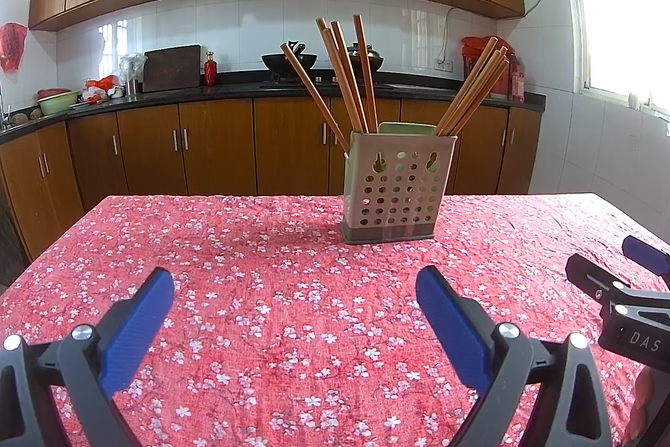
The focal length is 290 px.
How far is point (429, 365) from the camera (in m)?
0.185
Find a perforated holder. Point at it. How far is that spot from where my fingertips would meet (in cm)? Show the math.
Where the fingertips would meet: at (295, 265), depth ≈ 13.1 cm
Perforated holder: at (396, 169), depth ≈ 32.3 cm
Ahead = object depth - fingertip depth = 32.3 - 13.1 = 19.2 cm
Right of the fingertips ≈ 11.5 cm
Down from the fingertips ≈ -5.7 cm
Total distance = √(ahead² + right² + down²) = √(19.2² + 11.5² + (-5.7)²) = 23.1 cm
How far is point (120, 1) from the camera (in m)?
1.383
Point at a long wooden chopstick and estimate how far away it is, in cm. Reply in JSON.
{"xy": [335, 25], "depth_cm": 22.5}
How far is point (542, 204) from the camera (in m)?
0.455
